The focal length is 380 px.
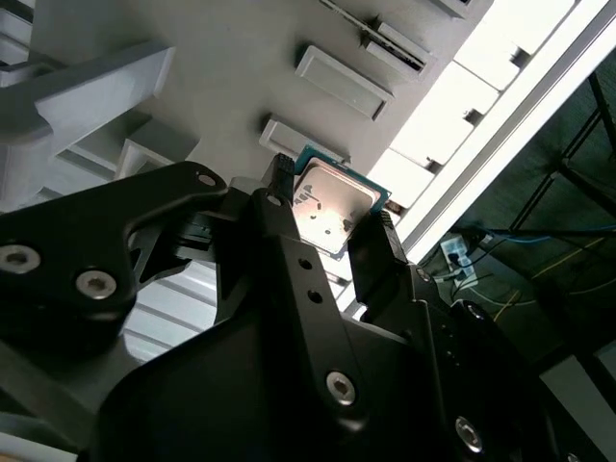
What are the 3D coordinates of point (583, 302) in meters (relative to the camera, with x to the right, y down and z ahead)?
(1.036, 0.275, 1.410)

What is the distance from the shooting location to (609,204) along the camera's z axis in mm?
963

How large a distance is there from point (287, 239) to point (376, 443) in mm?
48

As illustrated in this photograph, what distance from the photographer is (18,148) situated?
0.109 meters

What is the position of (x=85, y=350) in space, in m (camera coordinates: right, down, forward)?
(-0.037, 0.020, 0.063)

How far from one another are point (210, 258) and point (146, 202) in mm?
31

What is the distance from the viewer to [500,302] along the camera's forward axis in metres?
1.420

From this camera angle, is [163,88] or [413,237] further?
[413,237]

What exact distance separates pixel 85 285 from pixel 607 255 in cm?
163.0

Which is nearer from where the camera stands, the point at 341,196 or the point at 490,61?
the point at 341,196

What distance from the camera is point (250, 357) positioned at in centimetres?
7.0

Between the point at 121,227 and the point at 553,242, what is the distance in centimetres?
146.3

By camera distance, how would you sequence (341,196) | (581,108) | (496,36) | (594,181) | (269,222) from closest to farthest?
(269,222) < (341,196) < (496,36) < (581,108) < (594,181)

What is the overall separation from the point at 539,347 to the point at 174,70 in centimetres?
177.9

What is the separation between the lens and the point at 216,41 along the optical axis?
0.713ft

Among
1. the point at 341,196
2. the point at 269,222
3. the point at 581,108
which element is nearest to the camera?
the point at 269,222

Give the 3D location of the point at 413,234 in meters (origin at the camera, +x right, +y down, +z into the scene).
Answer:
(0.081, 0.004, 0.291)

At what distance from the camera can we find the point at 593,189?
101.0 centimetres

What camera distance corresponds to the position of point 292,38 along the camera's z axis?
0.215 m

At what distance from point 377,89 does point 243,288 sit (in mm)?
165

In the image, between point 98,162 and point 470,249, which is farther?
point 470,249

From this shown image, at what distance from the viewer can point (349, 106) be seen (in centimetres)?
23.3

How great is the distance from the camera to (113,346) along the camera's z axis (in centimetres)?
6.6
